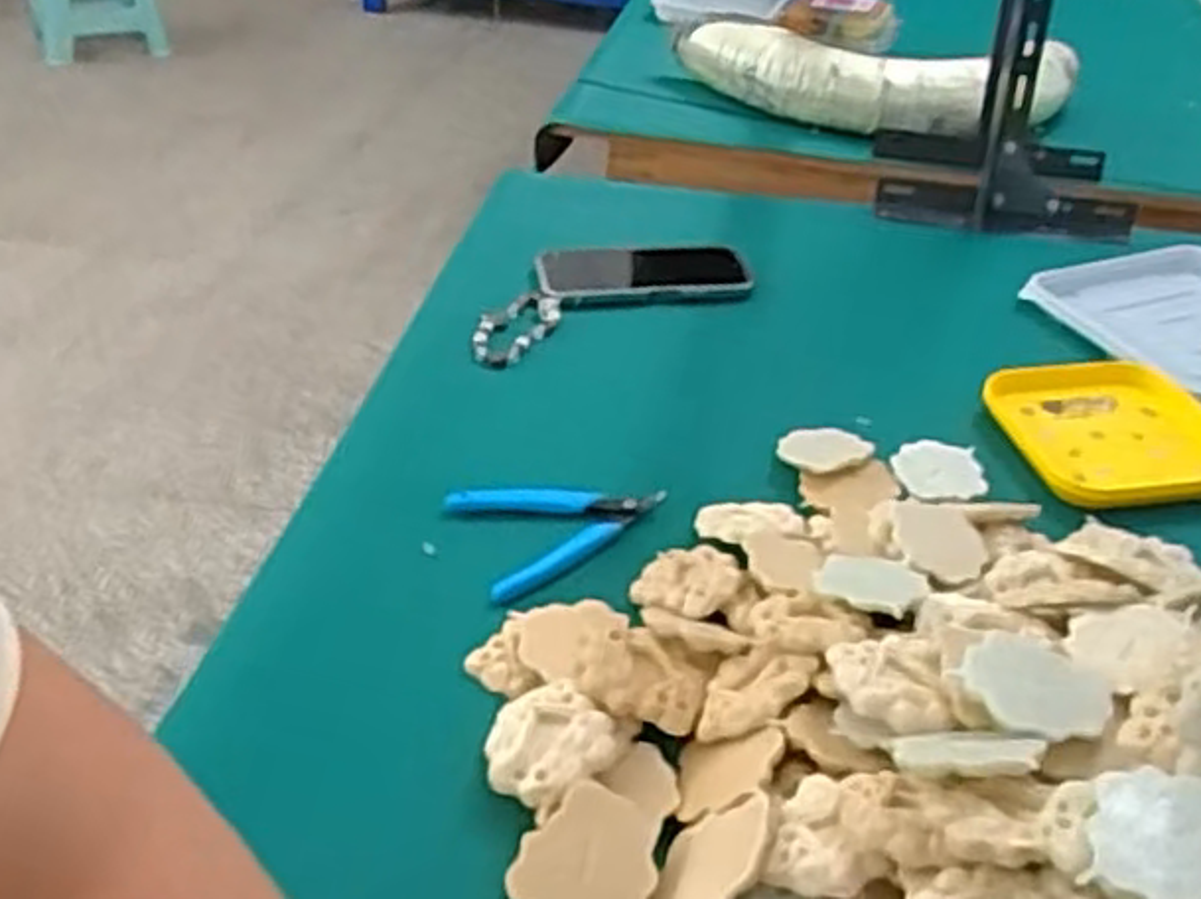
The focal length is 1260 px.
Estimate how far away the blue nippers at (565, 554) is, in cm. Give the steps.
Opposite edges: (493, 583), (664, 498)
Actual size ≈ 11.2 cm
Size in pixels = sqrt((664 - 493)^2 + (583 - 498)^2) = 191 px
Depth = focal length * actual size / size in pixels = 1260 * 11.2 / 191 = 73.9 cm
